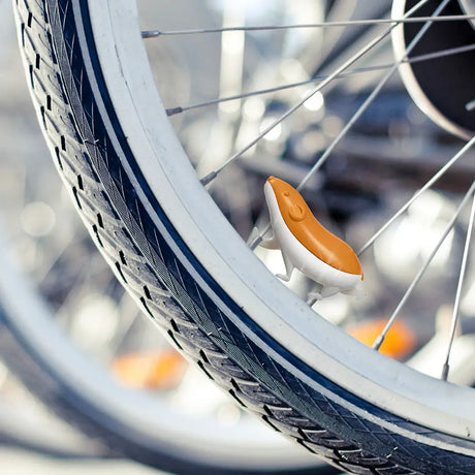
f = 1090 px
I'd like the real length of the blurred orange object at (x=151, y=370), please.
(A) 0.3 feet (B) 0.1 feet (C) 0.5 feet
A
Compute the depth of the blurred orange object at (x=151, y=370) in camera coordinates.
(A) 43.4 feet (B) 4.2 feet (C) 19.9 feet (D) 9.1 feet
B
